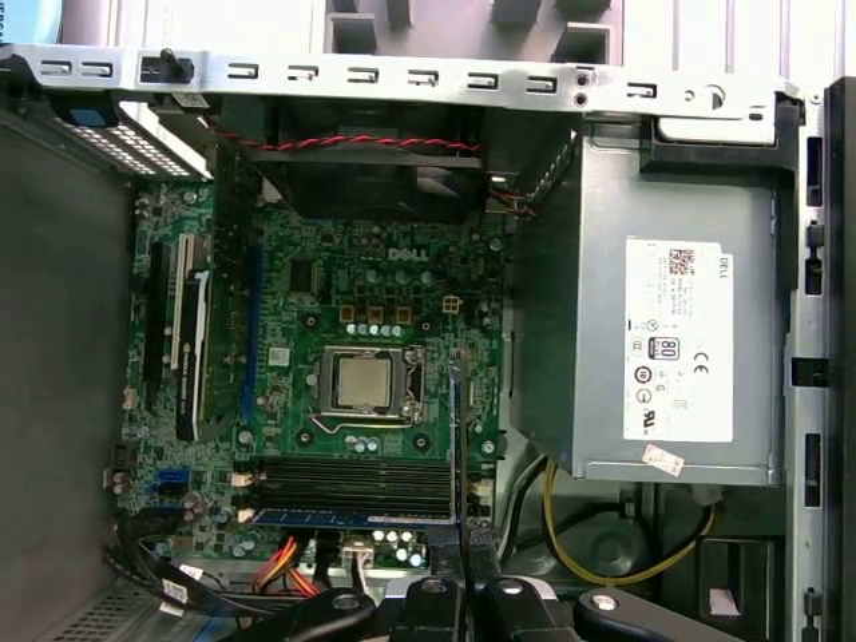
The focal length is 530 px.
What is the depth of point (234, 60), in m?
0.192
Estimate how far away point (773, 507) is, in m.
0.210
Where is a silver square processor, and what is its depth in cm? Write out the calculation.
Location: (364, 375)
Edges: (339, 381), (390, 383)
Size in pixels = sqrt((390 - 339)^2 + (383 - 381)^2) = 51 px
Physical size ≈ 3.2 cm
Distance from the camera = focal length * physical size / size in pixels = 530 * 3.2 / 51 = 33.3 cm
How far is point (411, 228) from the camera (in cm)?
34.8
